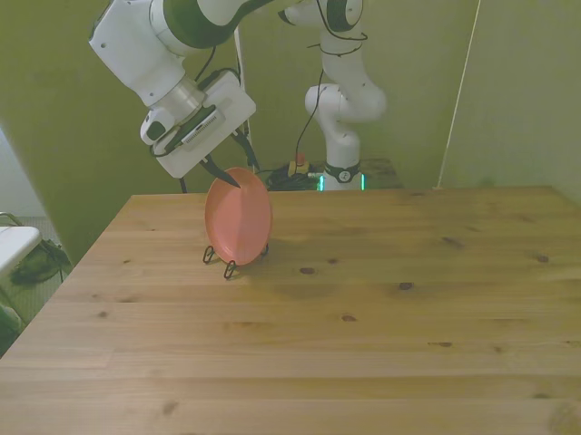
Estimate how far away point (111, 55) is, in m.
0.502
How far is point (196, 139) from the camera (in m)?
0.621
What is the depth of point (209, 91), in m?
0.598
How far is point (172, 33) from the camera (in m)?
0.513
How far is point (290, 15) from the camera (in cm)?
82.9
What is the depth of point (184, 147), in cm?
62.0
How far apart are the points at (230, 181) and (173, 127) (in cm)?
14.9
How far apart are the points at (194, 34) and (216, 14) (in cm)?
4.1
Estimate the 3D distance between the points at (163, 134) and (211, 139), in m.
0.084
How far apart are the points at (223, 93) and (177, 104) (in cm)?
8.4
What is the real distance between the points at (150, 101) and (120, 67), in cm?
6.1
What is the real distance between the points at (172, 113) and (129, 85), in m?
0.072
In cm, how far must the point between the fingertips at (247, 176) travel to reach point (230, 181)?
3.9
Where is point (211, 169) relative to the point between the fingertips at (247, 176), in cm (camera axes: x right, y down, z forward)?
-6.3, -0.7, -4.6
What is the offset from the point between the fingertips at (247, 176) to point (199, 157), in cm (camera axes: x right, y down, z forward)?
-7.8, -2.6, -7.3
